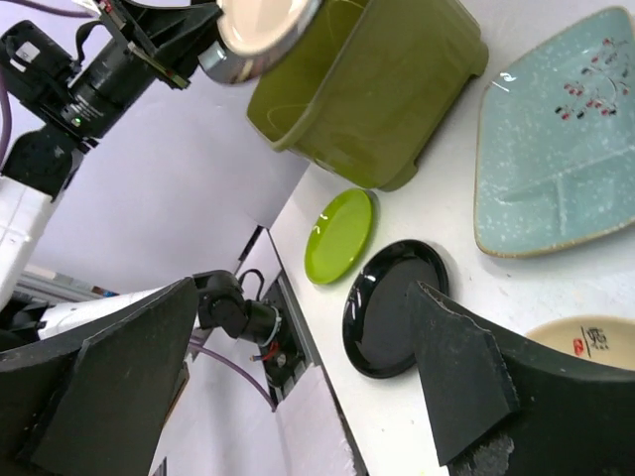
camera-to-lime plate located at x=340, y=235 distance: 57.7cm.
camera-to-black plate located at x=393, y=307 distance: 41.9cm.
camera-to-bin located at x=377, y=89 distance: 40.9cm.
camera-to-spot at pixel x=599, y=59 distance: 32.9cm.
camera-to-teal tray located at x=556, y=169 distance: 32.7cm.
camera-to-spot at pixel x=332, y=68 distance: 38.3cm.
